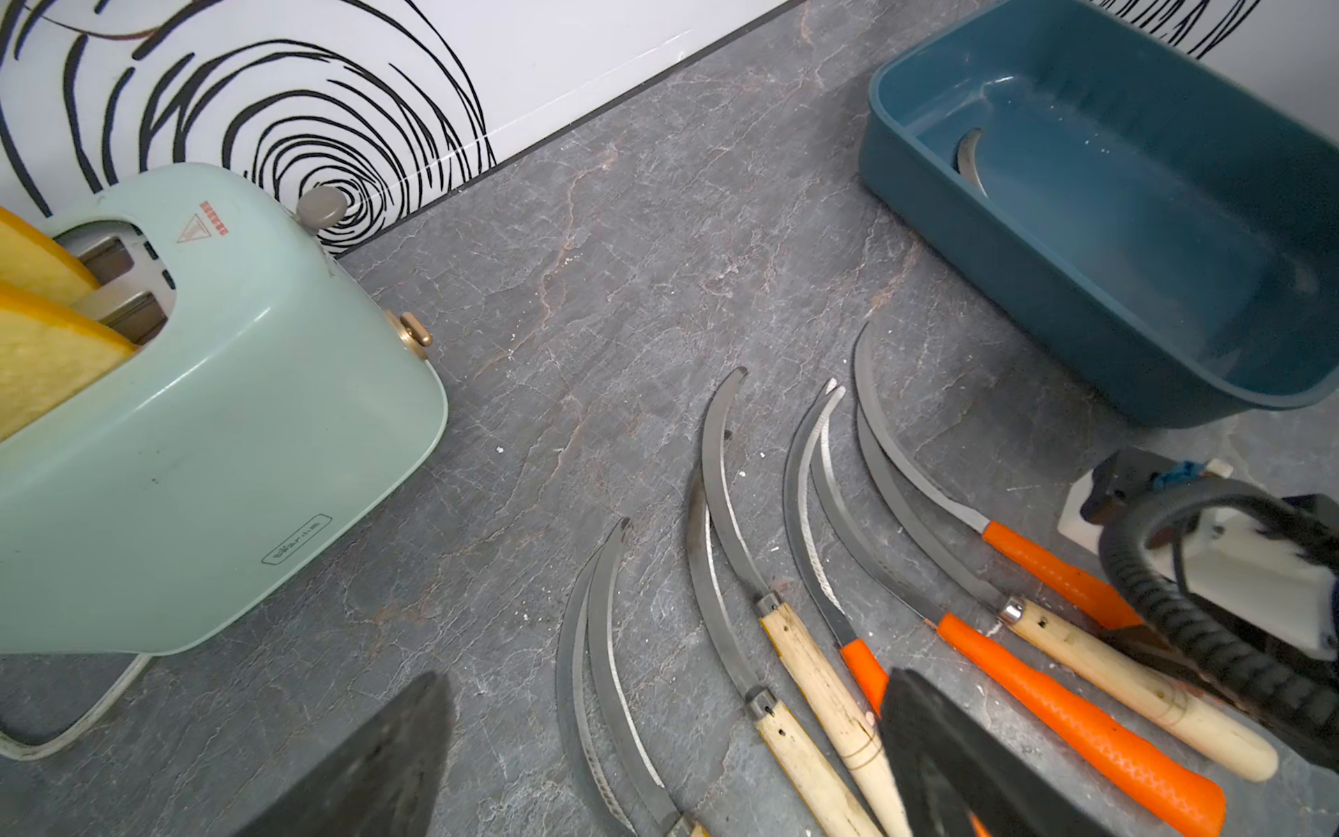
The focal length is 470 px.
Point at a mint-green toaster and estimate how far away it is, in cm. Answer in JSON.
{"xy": [188, 480], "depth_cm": 20.9}
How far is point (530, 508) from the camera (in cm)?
32.6
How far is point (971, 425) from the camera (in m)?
0.34
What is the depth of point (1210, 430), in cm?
33.7
